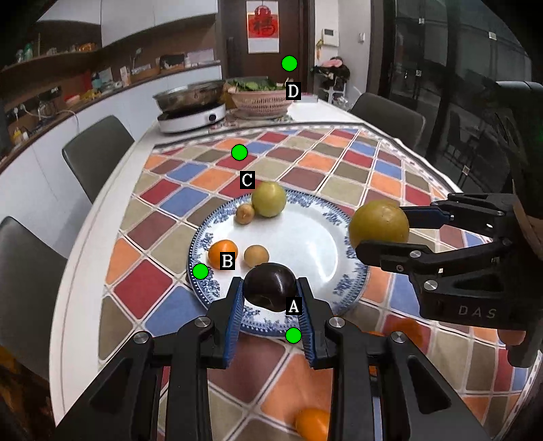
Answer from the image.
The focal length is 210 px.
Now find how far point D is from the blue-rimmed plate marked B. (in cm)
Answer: 239.9 cm
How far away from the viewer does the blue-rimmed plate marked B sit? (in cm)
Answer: 22.2 cm
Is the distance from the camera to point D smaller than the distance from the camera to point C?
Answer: No
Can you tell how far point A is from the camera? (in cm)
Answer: 16.9 cm
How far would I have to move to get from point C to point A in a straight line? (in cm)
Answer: 40.3 cm
